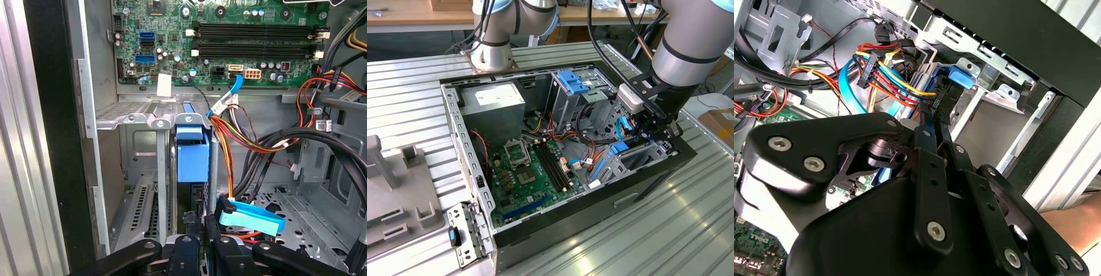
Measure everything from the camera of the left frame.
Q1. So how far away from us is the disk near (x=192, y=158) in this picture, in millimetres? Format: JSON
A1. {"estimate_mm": 154}

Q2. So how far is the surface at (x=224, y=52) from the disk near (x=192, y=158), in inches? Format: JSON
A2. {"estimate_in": 6.5}

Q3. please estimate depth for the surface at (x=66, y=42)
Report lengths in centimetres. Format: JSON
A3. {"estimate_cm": 11.6}

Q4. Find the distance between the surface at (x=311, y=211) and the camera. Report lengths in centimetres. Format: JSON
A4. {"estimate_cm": 28.8}

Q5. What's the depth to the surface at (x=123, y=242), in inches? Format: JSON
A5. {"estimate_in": 8.1}

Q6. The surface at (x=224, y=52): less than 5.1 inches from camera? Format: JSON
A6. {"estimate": false}

